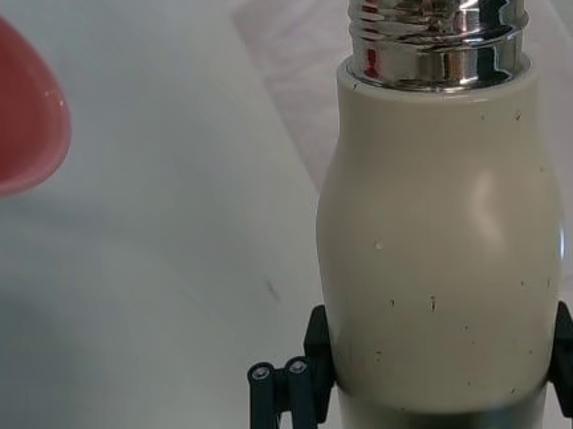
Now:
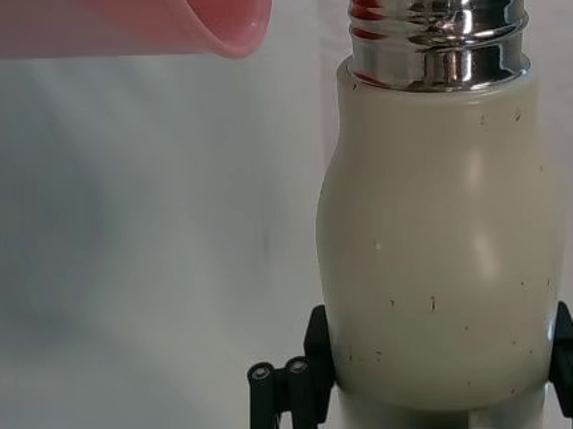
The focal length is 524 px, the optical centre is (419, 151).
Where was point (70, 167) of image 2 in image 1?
[12, 310]
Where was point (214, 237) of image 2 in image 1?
[203, 305]
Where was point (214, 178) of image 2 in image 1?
[182, 254]
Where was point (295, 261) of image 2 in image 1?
[313, 289]
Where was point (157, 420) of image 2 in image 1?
out of view
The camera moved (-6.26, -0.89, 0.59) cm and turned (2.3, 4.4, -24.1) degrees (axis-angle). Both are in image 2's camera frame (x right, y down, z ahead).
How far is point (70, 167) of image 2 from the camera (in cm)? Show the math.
Match in image 1: (12, 310)
Lens distortion: small
With the camera's turn undone = (12, 310) rotated by (-2.3, -4.4, 24.1) degrees = (-96, 141)
Parallax in x = -96 − 70 = -166 px
Pixels from centre = -96 − 419 = -515 px
Depth = (focal length × move right − pixels from centre × move ahead) ÷ parallax = (524 × (-6.26) − (-515) × 0.59) ÷ (-166) = (-3280.24 − (-303.85)) ÷ (-166) = -2976.39 ÷ (-166) = 17.9 cm
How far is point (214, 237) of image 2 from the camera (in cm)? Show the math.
Match in image 1: (203, 305)
Lens distortion: small
With the camera's turn undone = (203, 305) rotated by (-2.3, -4.4, 24.1) degrees = (102, 218)
Parallax in x = 102 − 214 = -112 px
Pixels from centre = 102 − 419 = -317 px
Depth = (focal length × move right − pixels from centre × move ahead) ÷ parallax = (524 × (-6.26) − (-317) × 0.59) ÷ (-112) = (-3280.24 − (-187.03)) ÷ (-112) = -3093.21 ÷ (-112) = 27.6 cm
